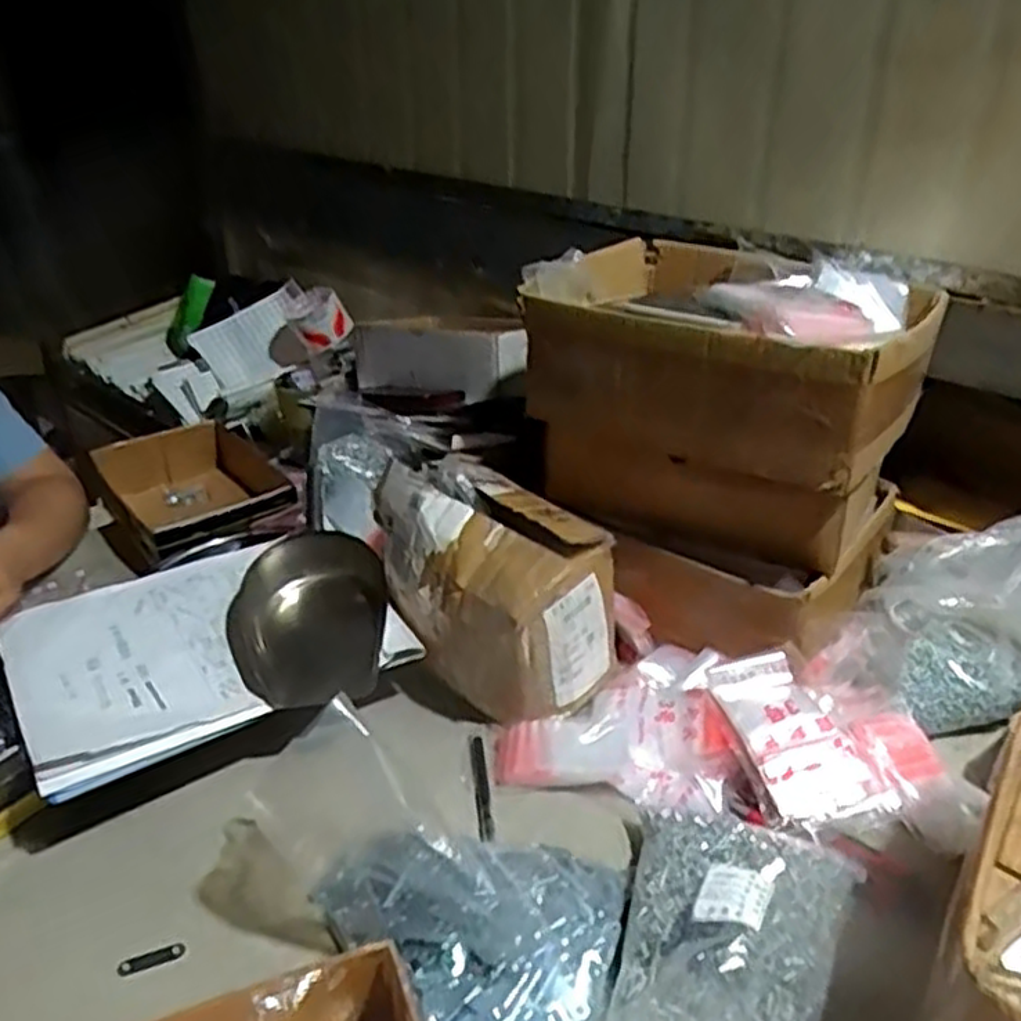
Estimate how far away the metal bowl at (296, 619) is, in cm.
75.7
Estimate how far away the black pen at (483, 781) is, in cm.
72.4
